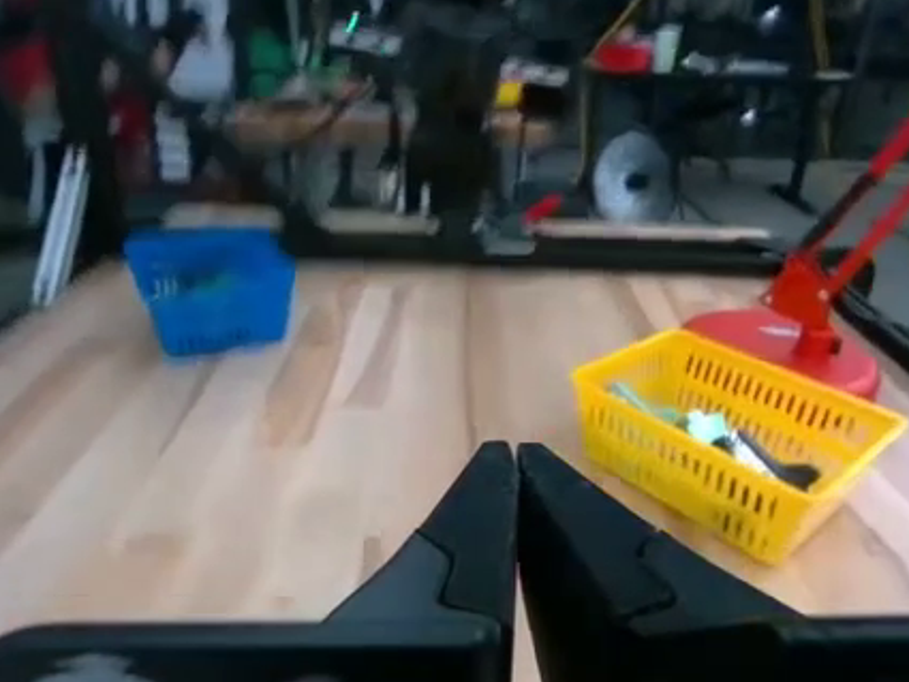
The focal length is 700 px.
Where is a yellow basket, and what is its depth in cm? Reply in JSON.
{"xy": [815, 426], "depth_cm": 40.8}
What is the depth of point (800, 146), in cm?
412.4
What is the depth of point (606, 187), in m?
3.387
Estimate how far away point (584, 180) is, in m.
3.460
